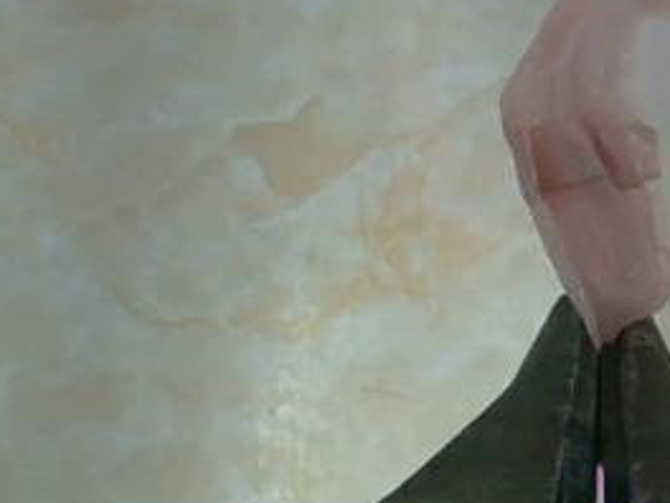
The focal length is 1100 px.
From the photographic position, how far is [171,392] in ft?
1.19

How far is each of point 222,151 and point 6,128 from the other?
0.197 ft

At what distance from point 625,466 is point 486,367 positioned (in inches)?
11.06

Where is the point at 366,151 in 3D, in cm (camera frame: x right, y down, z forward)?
(1.1, -3.2, 35.6)

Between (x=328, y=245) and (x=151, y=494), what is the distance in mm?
93

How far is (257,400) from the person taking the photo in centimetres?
36.5

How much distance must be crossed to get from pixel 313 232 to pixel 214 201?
0.03 metres

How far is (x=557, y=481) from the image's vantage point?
0.09 metres

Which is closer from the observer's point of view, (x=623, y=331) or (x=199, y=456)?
(x=623, y=331)

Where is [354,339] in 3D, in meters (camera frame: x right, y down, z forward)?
(0.007, 0.028, 0.364)

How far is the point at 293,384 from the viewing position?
36.5 centimetres

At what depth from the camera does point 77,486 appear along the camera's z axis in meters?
0.36

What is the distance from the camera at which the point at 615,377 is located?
0.374 feet

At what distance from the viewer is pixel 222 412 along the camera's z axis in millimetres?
364

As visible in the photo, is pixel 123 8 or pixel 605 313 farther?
pixel 123 8

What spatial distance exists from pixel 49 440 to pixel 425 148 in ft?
0.47

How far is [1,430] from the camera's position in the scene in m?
0.36

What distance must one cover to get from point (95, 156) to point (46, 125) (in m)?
0.02

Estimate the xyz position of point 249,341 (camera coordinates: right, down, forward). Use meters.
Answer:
(-0.025, 0.028, 0.362)

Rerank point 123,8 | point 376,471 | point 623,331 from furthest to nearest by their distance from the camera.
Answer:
point 376,471 > point 123,8 > point 623,331

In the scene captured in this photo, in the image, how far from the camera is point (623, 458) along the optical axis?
92 mm

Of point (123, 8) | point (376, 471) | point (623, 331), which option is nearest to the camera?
point (623, 331)
